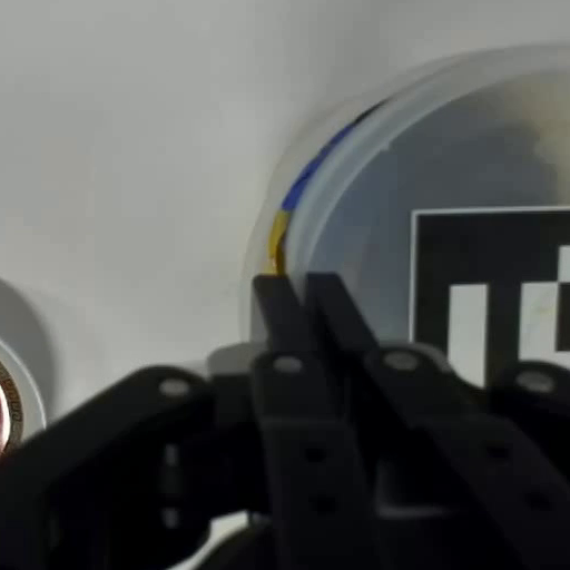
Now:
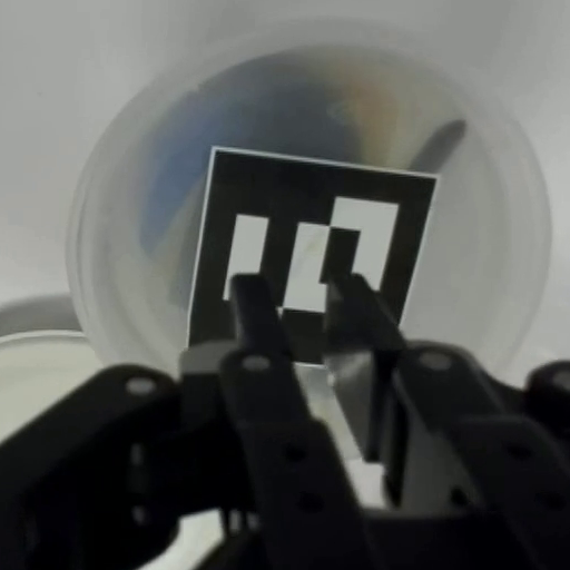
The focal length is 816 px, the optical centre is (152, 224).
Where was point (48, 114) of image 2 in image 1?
[171, 169]
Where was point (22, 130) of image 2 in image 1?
[145, 190]
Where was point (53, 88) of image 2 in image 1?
[176, 141]
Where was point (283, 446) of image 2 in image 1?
on the gripper
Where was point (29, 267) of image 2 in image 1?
[159, 336]
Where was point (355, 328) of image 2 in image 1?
on the gripper
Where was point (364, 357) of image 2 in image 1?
on the gripper
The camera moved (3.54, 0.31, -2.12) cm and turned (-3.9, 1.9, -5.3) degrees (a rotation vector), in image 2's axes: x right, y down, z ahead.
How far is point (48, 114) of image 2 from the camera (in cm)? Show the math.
Match in image 1: (171, 169)
Lens distortion: small
With the camera's turn undone = (171, 169) rotated by (3.9, -1.9, 5.3) degrees = (152, 114)
Disparity in x = 152 − 48 = 104 px
Pixels from centre = 152 − 152 = 0 px
Depth = (focal length × move right − pixels from centre × move ahead) / disparity = (816 × 3.54 − 0 × (-2.12)) / 104 = (2888.64 − 0) / 104 = 2888.64 / 104 = 27.8 cm
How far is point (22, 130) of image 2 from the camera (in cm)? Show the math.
Match in image 1: (145, 190)
Lens distortion: small
With the camera's turn undone = (145, 190) rotated by (3.9, -1.9, 5.3) degrees = (124, 132)
Disparity in x = 124 − 22 = 102 px
Pixels from centre = 124 − 152 = -28 px
Depth = (focal length × move right − pixels from centre × move ahead) / disparity = (816 × 3.54 − (-28) × (-2.12)) / 102 = (2888.64 − 59.36) / 102 = 2829.28 / 102 = 27.7 cm
